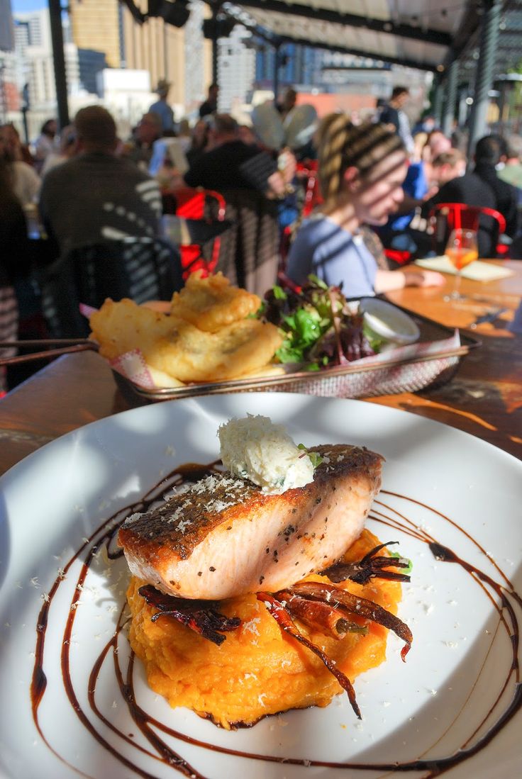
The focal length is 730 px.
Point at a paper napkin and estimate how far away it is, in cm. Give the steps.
Pixel: (468, 270)
Opposite edges: (415, 261), (512, 275)
Size in pixels = √((512 - 415)² + (275 - 261)²) = 98 px
Actual size ≈ 14.6 cm
Depth = focal length · actual size / size in pixels = 730 · 14.6 / 98 = 108.8 cm
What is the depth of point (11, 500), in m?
0.45
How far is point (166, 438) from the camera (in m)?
0.53
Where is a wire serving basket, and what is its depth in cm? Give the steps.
Pixel: (340, 378)
Opposite edges: (128, 400), (477, 344)
Size in pixels = √((477 - 128)² + (400 - 344)²) = 353 px
Actual size ≈ 29.2 cm
Depth = focal length · actual size / size in pixels = 730 · 29.2 / 353 = 60.4 cm
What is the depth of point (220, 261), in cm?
147.6
